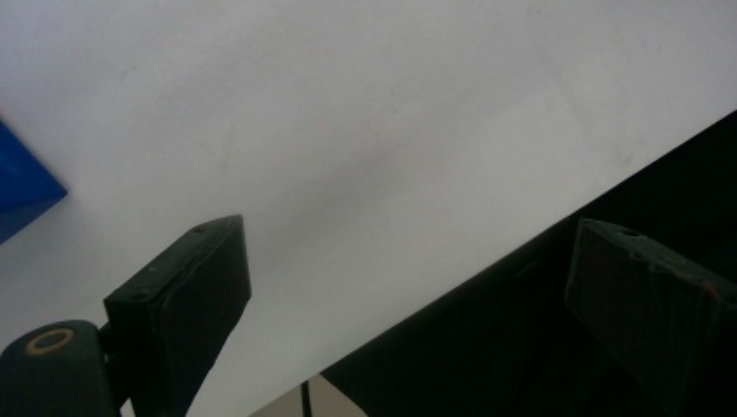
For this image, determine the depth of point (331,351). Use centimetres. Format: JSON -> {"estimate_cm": 19.7}
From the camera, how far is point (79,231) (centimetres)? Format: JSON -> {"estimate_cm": 16.8}
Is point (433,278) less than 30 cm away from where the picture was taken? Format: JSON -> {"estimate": true}
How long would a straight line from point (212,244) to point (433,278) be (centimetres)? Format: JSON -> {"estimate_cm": 13.7}
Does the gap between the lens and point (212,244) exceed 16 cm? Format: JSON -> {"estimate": false}
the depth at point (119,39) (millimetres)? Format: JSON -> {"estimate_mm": 153}
